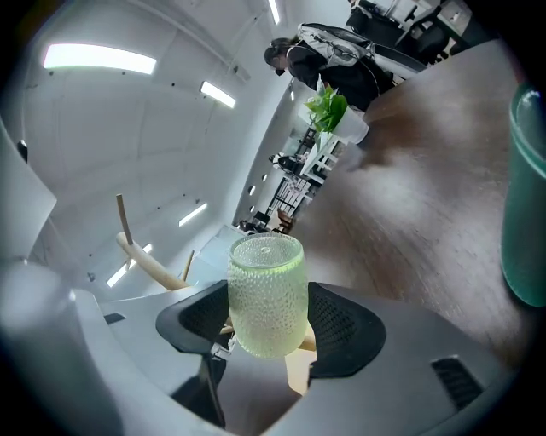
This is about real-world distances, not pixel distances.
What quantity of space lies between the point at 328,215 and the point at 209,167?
4942 mm

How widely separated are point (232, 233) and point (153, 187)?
327.1cm

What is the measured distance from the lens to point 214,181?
4.611 m

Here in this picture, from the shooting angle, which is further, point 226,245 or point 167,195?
point 226,245

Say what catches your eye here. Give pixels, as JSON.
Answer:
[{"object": "teal cup", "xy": [525, 197]}]

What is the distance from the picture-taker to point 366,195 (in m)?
0.230

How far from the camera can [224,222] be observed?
218.77 inches

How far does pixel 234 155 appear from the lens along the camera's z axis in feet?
13.386

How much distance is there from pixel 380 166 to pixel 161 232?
472.5 centimetres

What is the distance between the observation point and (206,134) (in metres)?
3.178

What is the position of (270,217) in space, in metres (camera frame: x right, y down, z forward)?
(0.010, -0.060, 3.931)

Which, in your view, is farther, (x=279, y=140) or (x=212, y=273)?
(x=279, y=140)

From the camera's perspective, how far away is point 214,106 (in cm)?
268.2

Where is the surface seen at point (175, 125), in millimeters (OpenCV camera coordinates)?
(-2133, -2114, 2114)

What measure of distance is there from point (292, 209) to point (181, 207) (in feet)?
12.783

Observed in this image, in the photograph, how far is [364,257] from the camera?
16.7 centimetres

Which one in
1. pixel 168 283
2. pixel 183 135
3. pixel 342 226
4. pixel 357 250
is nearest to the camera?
pixel 168 283

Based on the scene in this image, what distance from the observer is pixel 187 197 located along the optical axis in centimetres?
398.1
